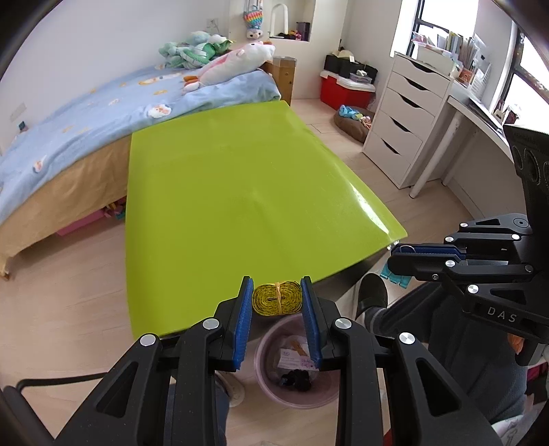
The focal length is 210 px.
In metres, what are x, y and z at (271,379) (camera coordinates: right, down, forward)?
(-0.016, 0.389, 0.463)

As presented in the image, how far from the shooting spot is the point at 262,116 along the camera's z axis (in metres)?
0.540

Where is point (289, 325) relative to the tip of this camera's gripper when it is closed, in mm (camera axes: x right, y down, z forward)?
(28, 183, 329)

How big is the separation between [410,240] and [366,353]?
3.148 ft

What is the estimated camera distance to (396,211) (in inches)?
36.19

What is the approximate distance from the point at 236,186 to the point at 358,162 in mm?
985

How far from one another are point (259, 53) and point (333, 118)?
1.040 m

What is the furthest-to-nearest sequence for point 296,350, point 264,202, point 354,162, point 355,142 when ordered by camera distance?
point 355,142 → point 354,162 → point 296,350 → point 264,202

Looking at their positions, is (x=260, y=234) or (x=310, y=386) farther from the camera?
(x=310, y=386)

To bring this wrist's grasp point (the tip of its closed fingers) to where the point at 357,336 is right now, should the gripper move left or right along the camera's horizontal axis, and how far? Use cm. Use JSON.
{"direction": "right", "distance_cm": 3.1}

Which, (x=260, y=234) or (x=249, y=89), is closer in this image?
(x=260, y=234)

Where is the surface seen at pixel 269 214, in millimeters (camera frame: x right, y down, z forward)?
(-12, -28, 333)

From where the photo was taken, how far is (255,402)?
1.462 ft

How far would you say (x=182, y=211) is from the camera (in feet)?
1.055

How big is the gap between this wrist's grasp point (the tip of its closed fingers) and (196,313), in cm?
15.9

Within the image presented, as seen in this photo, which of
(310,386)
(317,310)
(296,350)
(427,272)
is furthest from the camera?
(296,350)

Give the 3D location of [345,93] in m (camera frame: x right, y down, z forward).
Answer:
(0.544, -1.116, 1.365)

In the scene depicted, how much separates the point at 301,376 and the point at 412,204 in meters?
0.984

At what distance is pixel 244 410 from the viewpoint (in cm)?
42.7

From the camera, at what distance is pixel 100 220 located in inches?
29.20

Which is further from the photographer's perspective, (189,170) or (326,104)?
(326,104)

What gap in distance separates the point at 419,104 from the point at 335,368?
3.609 ft

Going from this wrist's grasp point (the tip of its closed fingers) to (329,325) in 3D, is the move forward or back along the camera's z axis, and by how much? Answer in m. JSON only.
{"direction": "back", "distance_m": 0.050}

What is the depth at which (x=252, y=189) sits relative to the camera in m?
0.362

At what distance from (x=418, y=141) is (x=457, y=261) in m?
1.001

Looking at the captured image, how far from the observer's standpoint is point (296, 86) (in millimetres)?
1531

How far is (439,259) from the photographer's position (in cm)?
11.0
